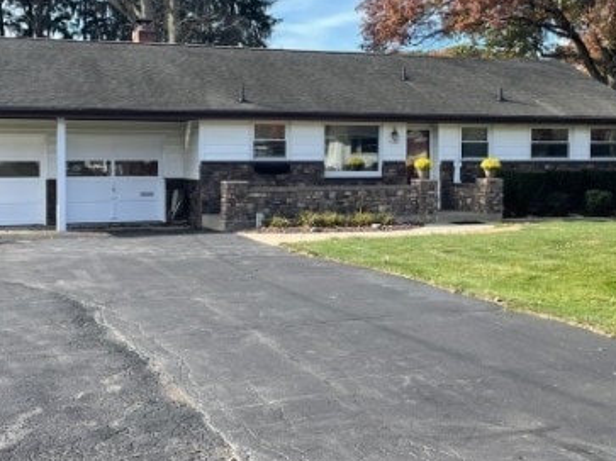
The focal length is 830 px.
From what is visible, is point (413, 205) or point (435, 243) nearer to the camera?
point (435, 243)

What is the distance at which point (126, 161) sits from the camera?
2079 cm

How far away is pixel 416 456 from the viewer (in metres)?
4.61

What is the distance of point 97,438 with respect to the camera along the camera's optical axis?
193 inches

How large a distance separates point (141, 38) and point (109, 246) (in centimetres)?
1136

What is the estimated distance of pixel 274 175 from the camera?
2016 cm

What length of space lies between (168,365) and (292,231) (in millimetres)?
10933

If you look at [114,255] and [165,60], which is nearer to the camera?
[114,255]

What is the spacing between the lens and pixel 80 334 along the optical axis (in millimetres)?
7550

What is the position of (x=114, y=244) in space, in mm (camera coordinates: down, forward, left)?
(254, 15419, 3561)

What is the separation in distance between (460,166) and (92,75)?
9735mm

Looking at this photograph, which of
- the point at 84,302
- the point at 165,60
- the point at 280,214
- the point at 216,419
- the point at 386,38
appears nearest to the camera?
the point at 216,419

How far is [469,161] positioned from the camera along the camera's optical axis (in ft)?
72.3

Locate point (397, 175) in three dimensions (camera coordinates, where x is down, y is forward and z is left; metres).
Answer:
(-1.43, 21.25, -2.32)

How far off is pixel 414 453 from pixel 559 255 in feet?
29.3

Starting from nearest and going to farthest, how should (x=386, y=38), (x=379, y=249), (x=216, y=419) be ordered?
(x=216, y=419), (x=379, y=249), (x=386, y=38)

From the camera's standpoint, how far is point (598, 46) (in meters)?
32.4

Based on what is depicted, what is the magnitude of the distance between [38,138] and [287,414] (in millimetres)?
16508

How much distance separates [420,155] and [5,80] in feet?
34.4

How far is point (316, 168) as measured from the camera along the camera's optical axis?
2059cm

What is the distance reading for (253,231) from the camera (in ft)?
58.1

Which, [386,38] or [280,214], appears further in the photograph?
[386,38]

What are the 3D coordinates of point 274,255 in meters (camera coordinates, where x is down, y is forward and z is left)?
(0.39, 13.46, 0.55)
